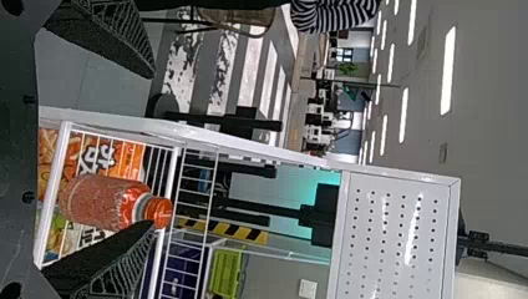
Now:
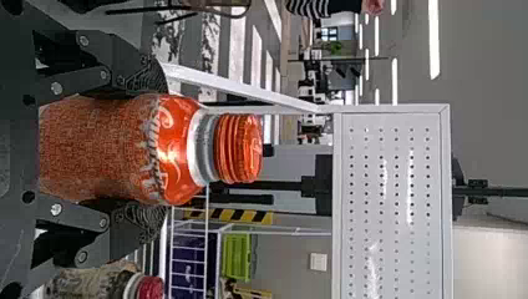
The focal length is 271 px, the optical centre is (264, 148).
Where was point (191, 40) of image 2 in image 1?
[208, 51]
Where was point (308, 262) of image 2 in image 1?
[297, 288]
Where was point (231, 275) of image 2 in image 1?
[217, 292]
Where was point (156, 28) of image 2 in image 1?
[175, 36]
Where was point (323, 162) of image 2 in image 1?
[324, 192]
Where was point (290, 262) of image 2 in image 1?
[279, 285]
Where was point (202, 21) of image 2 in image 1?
[221, 34]
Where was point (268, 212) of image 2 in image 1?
[263, 231]
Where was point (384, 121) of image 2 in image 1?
[392, 186]
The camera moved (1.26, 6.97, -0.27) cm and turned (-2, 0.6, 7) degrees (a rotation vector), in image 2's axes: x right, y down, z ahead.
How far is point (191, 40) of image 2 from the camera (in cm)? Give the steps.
Match in image 1: (208, 51)
Lens distortion: small
Without the rotation = (208, 51) rotated by (2, -0.6, -7) degrees = (192, 48)
Parallax in y = 48 - 40 = 8 px, too small to triangulate
Depth by eye ≈ 244.9 cm
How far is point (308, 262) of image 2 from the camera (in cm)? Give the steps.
Match in image 1: (297, 288)
Lens distortion: small
Without the rotation = (297, 288) rotated by (2, -0.6, -7) degrees = (310, 271)
Parallax in y = 271 - 262 = 9 px, too small to triangulate
Depth by eye ≈ 203.7 cm
